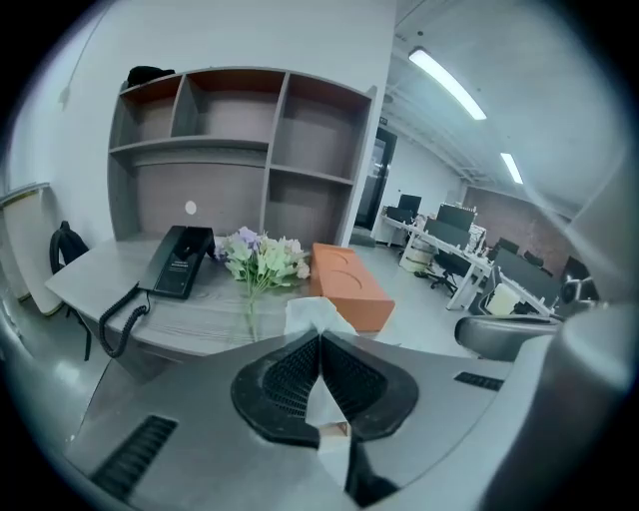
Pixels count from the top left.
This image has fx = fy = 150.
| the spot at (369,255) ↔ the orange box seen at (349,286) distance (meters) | 2.772 |
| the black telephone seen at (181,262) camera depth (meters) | 0.258 |
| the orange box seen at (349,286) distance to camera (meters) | 0.272 |
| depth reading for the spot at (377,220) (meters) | 3.403 |
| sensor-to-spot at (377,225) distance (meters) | 3.452 |
